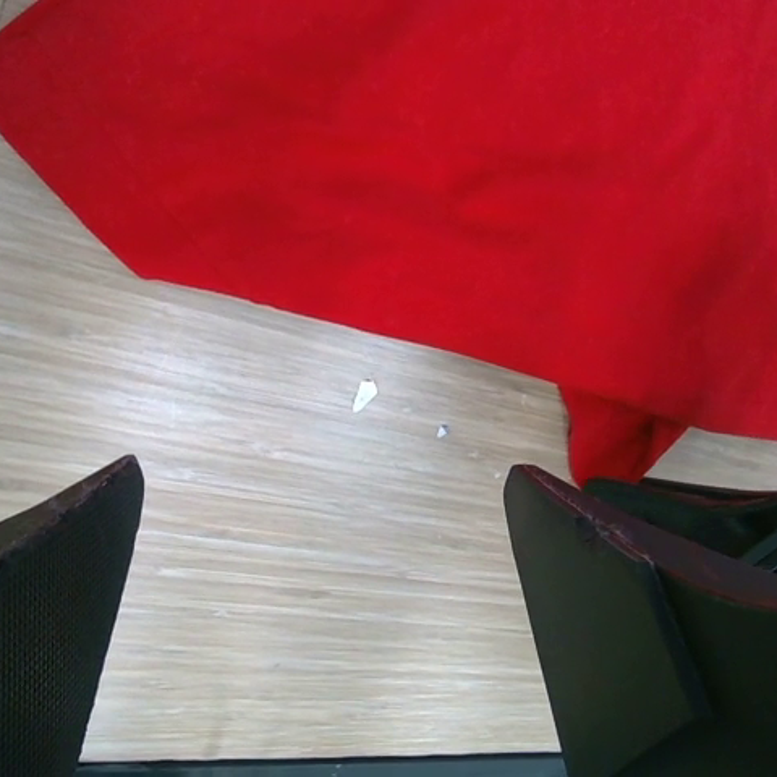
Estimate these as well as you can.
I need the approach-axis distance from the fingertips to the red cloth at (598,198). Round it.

Roughly 17 centimetres.

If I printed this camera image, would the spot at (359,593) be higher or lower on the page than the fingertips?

Lower.

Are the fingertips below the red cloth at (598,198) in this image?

Yes.

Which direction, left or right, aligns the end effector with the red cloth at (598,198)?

Right.

